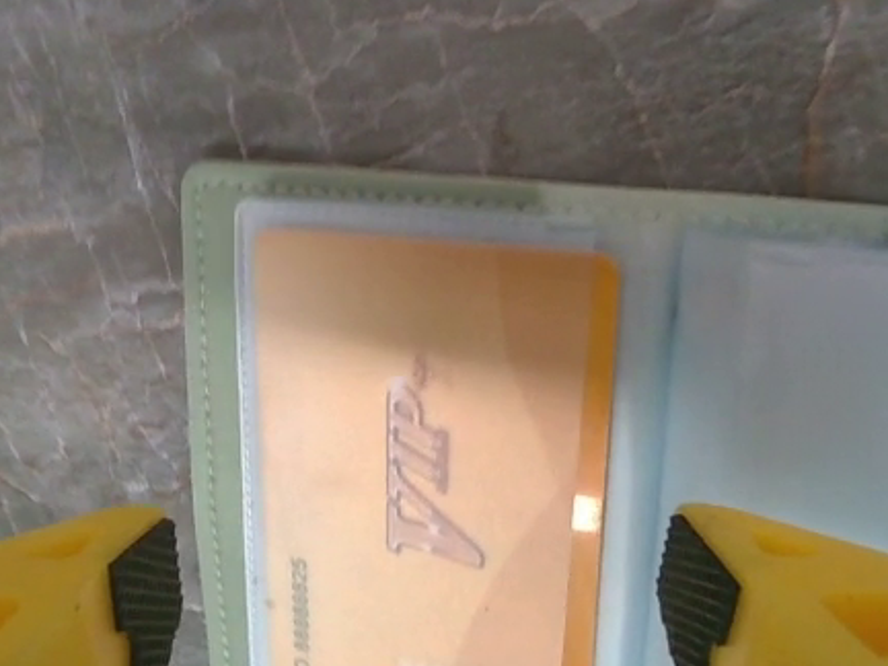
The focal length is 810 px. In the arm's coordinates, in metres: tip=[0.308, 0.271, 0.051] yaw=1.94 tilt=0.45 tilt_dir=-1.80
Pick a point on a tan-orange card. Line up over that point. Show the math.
Tan-orange card: at (426, 471)
Where the gripper would land: (484, 445)
Error right in the image ≈ -0.009 m
Error up in the image ≈ -0.005 m
Image right, in the arm's axes = (cos(yaw), sin(yaw)) = (cos(1.94), sin(1.94)) = (-0.361, 0.933)
Image up, in the arm's axes = (-sin(yaw), cos(yaw)) = (-0.933, -0.361)
Move = error right * image right + error up * image up = -0.009 * (-0.361, 0.933) + (-0.005) * (-0.933, -0.361) = (0.008, -0.007) m
Target = tip + move = (0.308, 0.271) + (0.008, -0.007) = (0.316, 0.264) m
Distance to move = sqrt(0.008^2 + (-0.007)^2) = 0.011 m
Lined up before moving (within 0.02 m)? 0.011 < 0.02, so yes
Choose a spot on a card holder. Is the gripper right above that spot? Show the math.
Card holder: at (212, 366)
Where the gripper would land: (484, 445)
Error right in the image ≈ -0.047 m
Error up in the image ≈ 0.005 m
Image right, in the arm's axes = (cos(yaw), sin(yaw)) = (cos(1.94), sin(1.94)) = (-0.361, 0.933)
Image up, in the arm's axes = (-sin(yaw), cos(yaw)) = (-0.933, -0.361)
Move = error right * image right + error up * image up = -0.047 * (-0.361, 0.933) + 0.005 * (-0.933, -0.361) = (0.012, -0.046) m
Target = tip + move = (0.308, 0.271) + (0.012, -0.046) = (0.320, 0.225) m
Distance to move = sqrt(0.012^2 + (-0.046)^2) = 0.048 m
Lined up (within 0.02 m)? 0.048 >= 0.02, so no
